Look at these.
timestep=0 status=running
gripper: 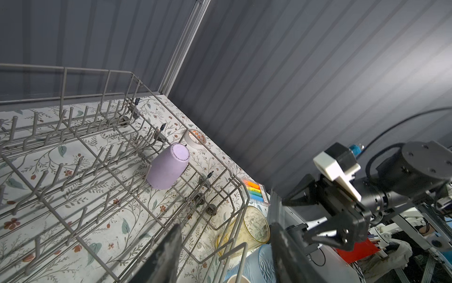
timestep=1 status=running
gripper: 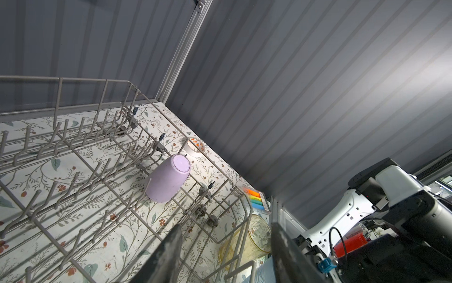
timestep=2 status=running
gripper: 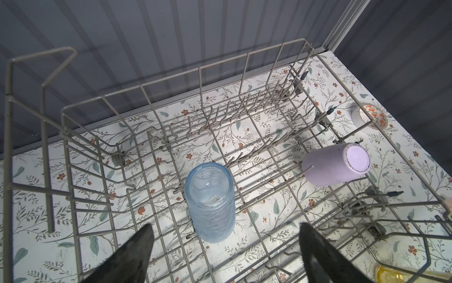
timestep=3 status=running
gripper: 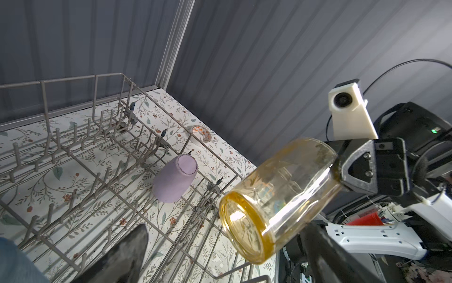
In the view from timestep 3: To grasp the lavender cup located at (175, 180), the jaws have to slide left.
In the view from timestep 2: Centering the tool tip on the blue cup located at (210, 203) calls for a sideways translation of 2 cm to the left.
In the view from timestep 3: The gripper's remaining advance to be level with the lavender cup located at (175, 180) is 20 cm.
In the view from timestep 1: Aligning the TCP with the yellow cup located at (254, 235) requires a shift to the right.
